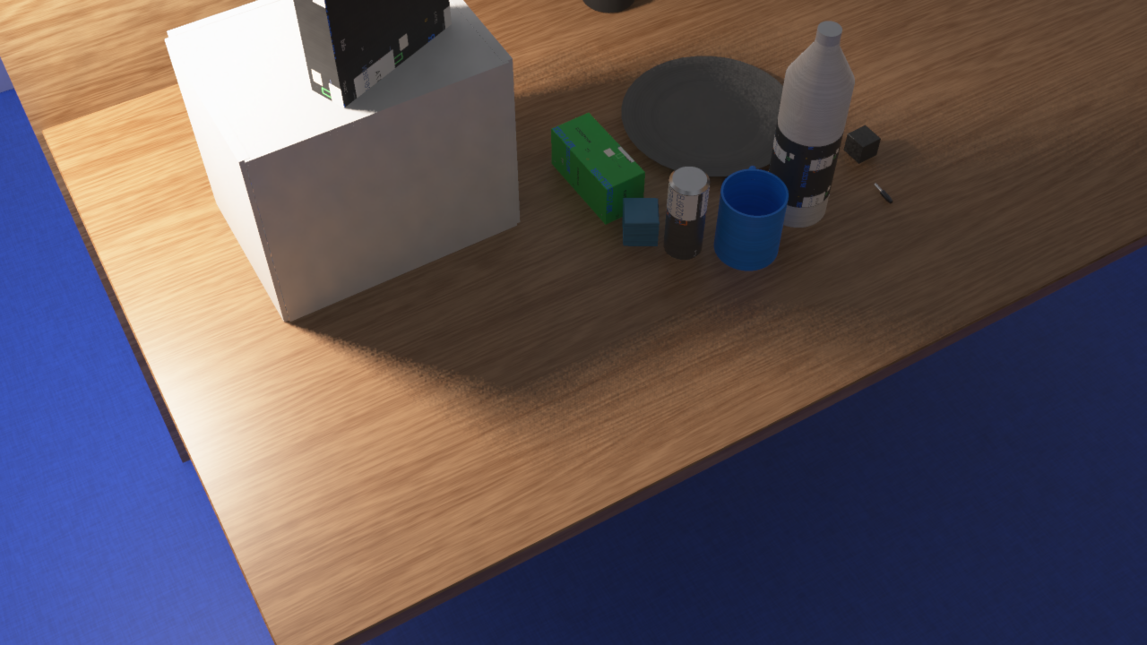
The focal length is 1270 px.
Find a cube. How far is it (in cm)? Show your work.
Pixel: (641, 221)
Endpoints: (641, 198), (641, 245)
Size in pixels = 245 - 198 = 47 px
Physical size ≈ 6.5 cm
Depth = focal length · physical size / size in pixels = 1270 · 6.5 / 47 = 175.6 cm
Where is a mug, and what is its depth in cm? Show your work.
Pixel: (749, 232)
Endpoints: (740, 270), (759, 169)
Size in pixels = √((759 - 740)² + (270 - 169)²) = 103 px
Physical size ≈ 13.6 cm
Depth = focal length · physical size / size in pixels = 1270 · 13.6 / 103 = 167.7 cm
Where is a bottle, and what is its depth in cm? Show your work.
Pixel: (812, 125)
Endpoints: (777, 116), (843, 131)
Size in pixels = √((843 - 777)² + (131 - 116)²) = 68 px
Physical size ≈ 8.6 cm
Depth = focal length · physical size / size in pixels = 1270 · 8.6 / 68 = 160.6 cm
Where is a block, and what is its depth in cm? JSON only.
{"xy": [862, 144], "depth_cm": 182.6}
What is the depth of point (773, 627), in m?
2.387
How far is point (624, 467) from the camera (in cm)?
152.9
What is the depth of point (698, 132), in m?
1.885
